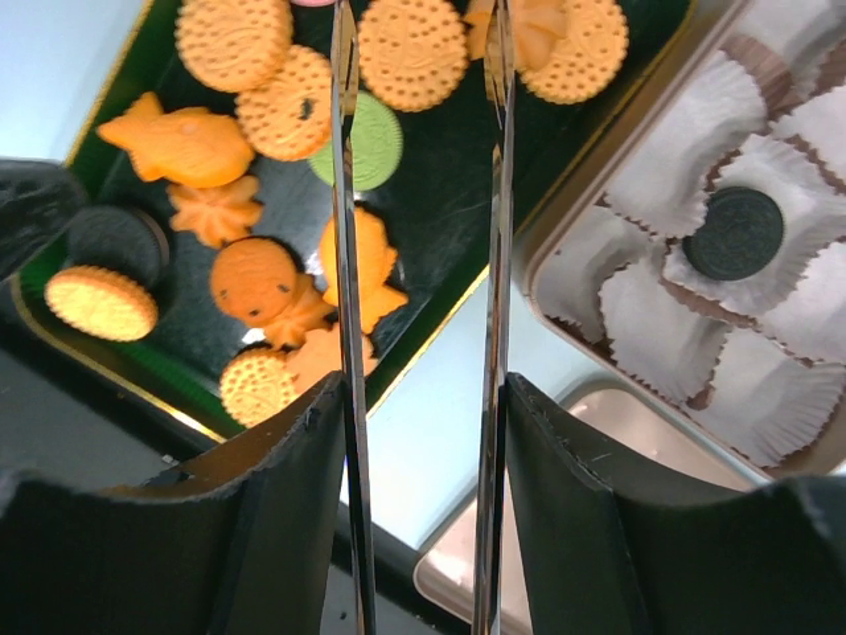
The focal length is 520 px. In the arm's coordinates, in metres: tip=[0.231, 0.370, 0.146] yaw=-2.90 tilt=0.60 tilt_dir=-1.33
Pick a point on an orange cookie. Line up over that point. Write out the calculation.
Orange cookie: pixel (413, 40)
Where the gripper would land: (427, 284)
Error right in the image ≈ -0.005 m
Error up in the image ≈ 0.110 m
Image right, in the arm's axes = (cos(yaw), sin(yaw)) = (cos(-2.90), sin(-2.90)) = (-0.971, -0.239)
Image up, in the arm's axes = (-sin(yaw), cos(yaw)) = (0.239, -0.971)
Move = error right · image right + error up · image up = -0.005 · (-0.971, -0.239) + 0.110 · (0.239, -0.971) = (0.031, -0.106) m
Goal = tip + move = (0.231, 0.370) + (0.031, -0.106) = (0.262, 0.264) m
Length of the move = √(0.031² + (-0.106)²) = 0.110 m
Lined up already (within 0.02 m)? 0.110 ≥ 0.02, so no
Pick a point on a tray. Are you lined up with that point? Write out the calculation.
Tray: pixel (432, 205)
Where the gripper would land: (427, 284)
Error right in the image ≈ 0.004 m
Error up in the image ≈ 0.040 m
Image right, in the arm's axes = (cos(yaw), sin(yaw)) = (cos(-2.90), sin(-2.90)) = (-0.971, -0.239)
Image up, in the arm's axes = (-sin(yaw), cos(yaw)) = (0.239, -0.971)
Move = error right · image right + error up · image up = 0.004 · (-0.971, -0.239) + 0.040 · (0.239, -0.971) = (0.006, -0.040) m
Goal = tip + move = (0.231, 0.370) + (0.006, -0.040) = (0.237, 0.330) m
Length of the move = √(0.006² + (-0.040)²) = 0.040 m
Lined up (within 0.02 m)? 0.040 ≥ 0.02, so no
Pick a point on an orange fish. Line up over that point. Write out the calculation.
Orange fish: pixel (189, 146)
Where the gripper would land: (427, 284)
Error right in the image ≈ -0.101 m
Error up in the image ≈ 0.068 m
Image right, in the arm's axes = (cos(yaw), sin(yaw)) = (cos(-2.90), sin(-2.90)) = (-0.971, -0.239)
Image up, in the arm's axes = (-sin(yaw), cos(yaw)) = (0.239, -0.971)
Move = error right · image right + error up · image up = -0.101 · (-0.971, -0.239) + 0.068 · (0.239, -0.971) = (0.114, -0.042) m
Goal = tip + move = (0.231, 0.370) + (0.114, -0.042) = (0.345, 0.328) m
Length of the move = √(0.114² + (-0.042)²) = 0.121 m
Lined up already (within 0.02 m)? 0.121 ≥ 0.02, so no
